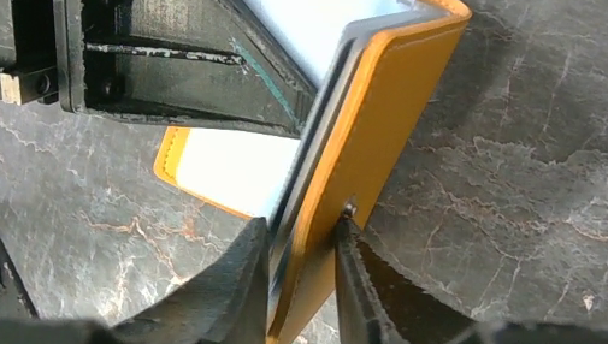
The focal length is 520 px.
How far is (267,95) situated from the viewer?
0.171m

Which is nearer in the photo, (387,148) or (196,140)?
(387,148)

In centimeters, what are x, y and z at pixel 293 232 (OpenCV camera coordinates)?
(-0.3, 1.5, 12.8)

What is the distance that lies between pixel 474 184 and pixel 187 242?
149 mm

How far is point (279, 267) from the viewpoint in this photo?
0.430 ft

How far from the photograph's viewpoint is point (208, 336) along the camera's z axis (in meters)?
0.070

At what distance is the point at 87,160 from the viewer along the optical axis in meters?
0.332

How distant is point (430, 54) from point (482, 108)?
5.0 centimetres

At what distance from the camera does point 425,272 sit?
0.603 feet

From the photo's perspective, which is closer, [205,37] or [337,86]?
[337,86]

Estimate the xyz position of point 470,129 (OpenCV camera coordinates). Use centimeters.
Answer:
(5.7, -1.5, 17.9)

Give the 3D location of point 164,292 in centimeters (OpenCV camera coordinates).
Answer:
(-7.2, 6.3, 27.0)

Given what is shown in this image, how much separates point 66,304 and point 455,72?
27.5cm

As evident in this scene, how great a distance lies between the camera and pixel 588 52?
0.159 meters

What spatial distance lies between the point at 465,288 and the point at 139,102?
0.127 metres

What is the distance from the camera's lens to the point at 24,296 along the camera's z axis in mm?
364

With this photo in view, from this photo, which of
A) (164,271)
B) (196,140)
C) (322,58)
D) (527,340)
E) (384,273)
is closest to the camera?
(527,340)

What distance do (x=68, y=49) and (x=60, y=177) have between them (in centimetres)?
21.4

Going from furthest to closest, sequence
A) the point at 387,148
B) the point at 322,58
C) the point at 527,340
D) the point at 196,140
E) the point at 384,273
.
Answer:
the point at 196,140 > the point at 322,58 > the point at 387,148 > the point at 384,273 > the point at 527,340

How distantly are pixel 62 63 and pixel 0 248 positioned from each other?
0.291 metres

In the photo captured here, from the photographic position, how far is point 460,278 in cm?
17.6

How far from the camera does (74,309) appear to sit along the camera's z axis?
32.1cm
